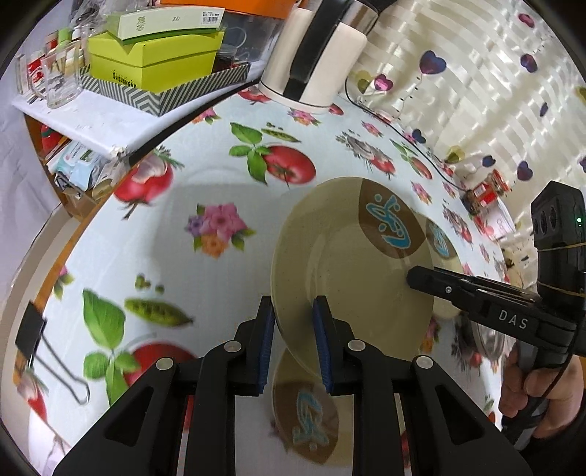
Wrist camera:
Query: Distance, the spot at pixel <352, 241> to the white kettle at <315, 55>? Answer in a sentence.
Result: The segment joining the spot at pixel <352, 241> and the white kettle at <315, 55> has a length of 243 mm.
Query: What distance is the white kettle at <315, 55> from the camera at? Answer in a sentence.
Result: The camera is separated from the white kettle at <315, 55> by 208 mm.
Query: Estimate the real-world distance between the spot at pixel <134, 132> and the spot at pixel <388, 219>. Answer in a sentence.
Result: The spot at pixel <134, 132> and the spot at pixel <388, 219> are 295 mm apart.
